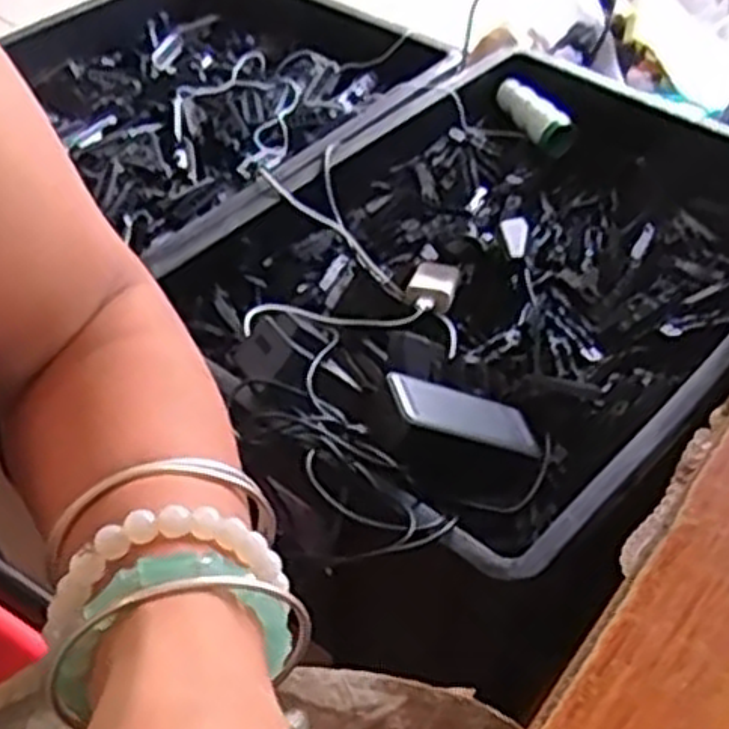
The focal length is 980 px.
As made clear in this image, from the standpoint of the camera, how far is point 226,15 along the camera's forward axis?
47.72 inches

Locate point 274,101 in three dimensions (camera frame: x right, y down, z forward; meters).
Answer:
(-0.099, -0.289, 1.083)

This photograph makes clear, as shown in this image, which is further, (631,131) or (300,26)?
(300,26)

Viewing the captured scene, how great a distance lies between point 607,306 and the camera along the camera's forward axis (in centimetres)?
88.2

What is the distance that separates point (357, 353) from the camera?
82.0 centimetres

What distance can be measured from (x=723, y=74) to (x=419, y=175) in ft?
1.997

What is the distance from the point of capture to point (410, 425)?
2.175 feet

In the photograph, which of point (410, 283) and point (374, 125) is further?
point (374, 125)

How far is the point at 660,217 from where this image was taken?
96.0 cm

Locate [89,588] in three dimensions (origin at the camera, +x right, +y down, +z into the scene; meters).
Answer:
(-0.063, 0.052, 0.223)

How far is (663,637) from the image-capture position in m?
0.269

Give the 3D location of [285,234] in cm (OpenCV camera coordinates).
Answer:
(-7.3, -12.1, 91.1)

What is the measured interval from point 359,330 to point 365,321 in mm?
13

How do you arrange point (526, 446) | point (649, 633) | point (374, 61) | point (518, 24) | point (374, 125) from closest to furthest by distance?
point (649, 633), point (526, 446), point (374, 125), point (374, 61), point (518, 24)

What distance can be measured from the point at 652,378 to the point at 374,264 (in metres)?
0.264

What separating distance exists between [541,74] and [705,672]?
0.905 m

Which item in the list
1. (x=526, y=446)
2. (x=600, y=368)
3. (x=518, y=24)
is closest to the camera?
(x=526, y=446)

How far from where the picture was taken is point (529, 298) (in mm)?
858

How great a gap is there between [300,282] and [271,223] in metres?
0.070

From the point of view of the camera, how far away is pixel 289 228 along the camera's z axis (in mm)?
911

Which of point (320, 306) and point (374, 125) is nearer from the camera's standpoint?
point (320, 306)

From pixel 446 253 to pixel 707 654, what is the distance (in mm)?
660

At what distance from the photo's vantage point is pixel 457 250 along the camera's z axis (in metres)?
0.897
